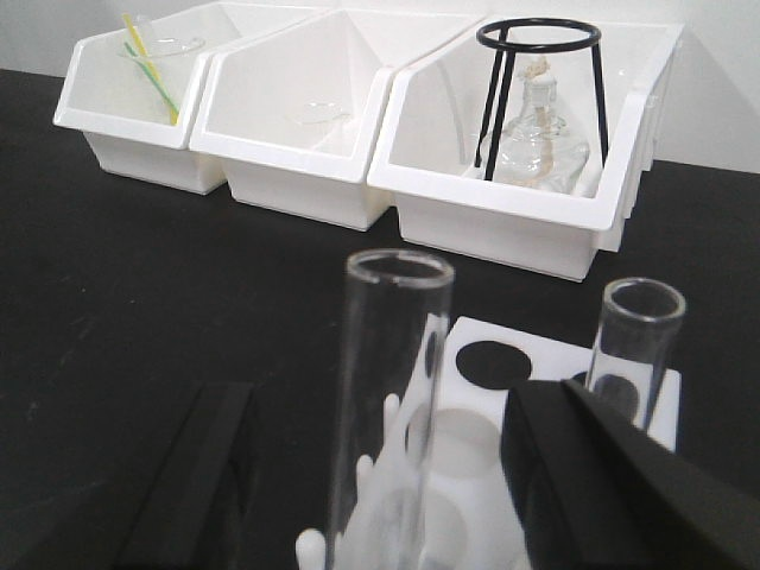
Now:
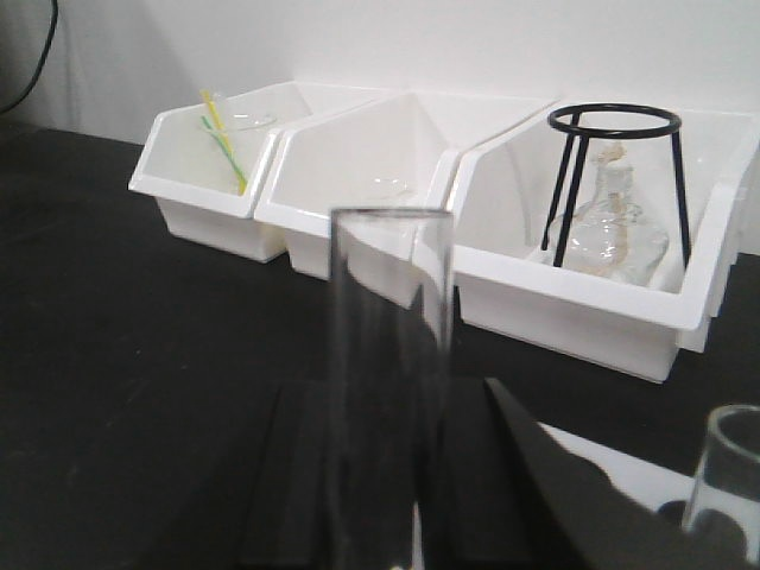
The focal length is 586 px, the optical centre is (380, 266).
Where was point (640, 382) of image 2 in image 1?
[562, 282]
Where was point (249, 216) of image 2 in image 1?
[185, 147]
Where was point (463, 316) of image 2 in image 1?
[403, 234]
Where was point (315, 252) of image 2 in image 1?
[255, 180]
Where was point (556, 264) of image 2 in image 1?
[487, 178]
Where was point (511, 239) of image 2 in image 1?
[445, 157]
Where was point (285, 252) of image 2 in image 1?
[225, 182]
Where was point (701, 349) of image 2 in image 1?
[616, 249]
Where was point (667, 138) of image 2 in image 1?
[588, 50]
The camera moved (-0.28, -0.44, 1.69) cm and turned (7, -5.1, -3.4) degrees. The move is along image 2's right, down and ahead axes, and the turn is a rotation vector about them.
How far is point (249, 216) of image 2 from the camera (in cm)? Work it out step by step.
Same point in image 1: (185, 147)
Lens distortion: small
Without the rotation = (185, 147) rotated by (-7, 5.1, 3.4) degrees = (249, 213)
Shift in y = 213 - 216 = -3 px, too small to triangulate
Estimated depth ≈ 46.4 cm
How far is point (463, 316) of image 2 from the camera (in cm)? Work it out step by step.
Same point in image 1: (403, 234)
Lens distortion: small
Without the rotation = (403, 234) rotated by (-7, 5.1, 3.4) degrees = (455, 309)
Shift in x = 455 - 463 = -8 px, too small to triangulate
Estimated depth ≈ 41.0 cm
